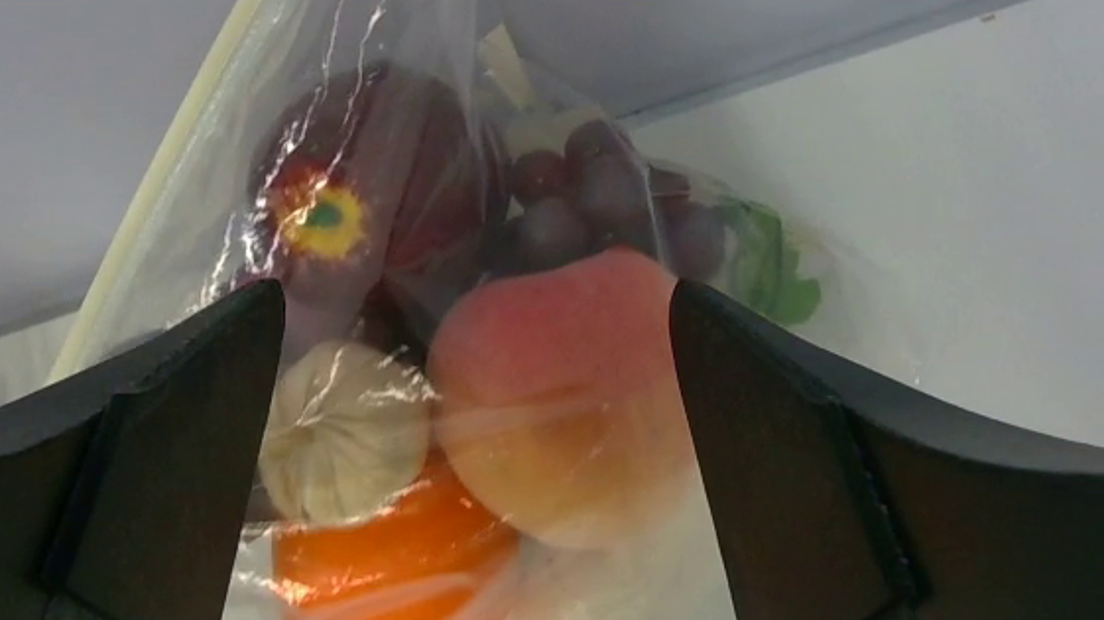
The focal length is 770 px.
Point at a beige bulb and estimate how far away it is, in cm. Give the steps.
Position in the image: (349, 416)
Endpoints: (327, 523), (368, 346)
Size in pixels = √((368 - 327)² + (523 - 346)²) = 182 px
Real size ≈ 4.3 cm
Distance = focal length × real size / size in pixels = 770 × 4.3 / 182 = 18.2 cm
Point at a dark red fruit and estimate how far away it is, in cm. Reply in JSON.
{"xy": [538, 176], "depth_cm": 23.3}
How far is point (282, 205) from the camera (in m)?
0.20
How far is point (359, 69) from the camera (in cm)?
20.4
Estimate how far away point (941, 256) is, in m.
0.27
